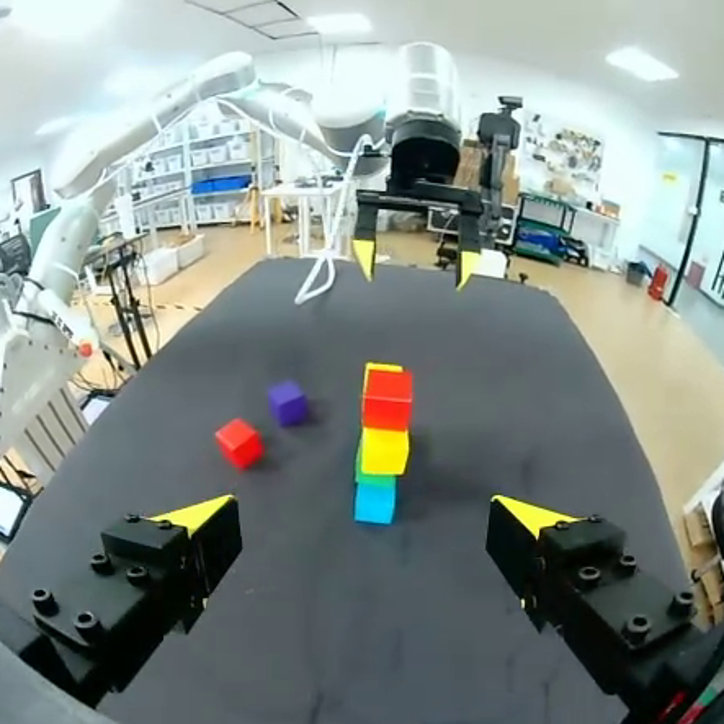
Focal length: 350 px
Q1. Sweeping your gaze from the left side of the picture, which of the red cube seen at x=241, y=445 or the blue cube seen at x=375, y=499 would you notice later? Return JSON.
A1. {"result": "the blue cube"}

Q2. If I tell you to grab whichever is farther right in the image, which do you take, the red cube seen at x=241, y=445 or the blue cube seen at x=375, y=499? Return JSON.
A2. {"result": "the blue cube"}

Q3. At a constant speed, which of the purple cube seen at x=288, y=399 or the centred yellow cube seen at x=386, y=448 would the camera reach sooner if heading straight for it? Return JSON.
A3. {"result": "the centred yellow cube"}

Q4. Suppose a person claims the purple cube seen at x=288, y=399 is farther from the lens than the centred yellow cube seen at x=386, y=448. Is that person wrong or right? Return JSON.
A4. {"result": "right"}

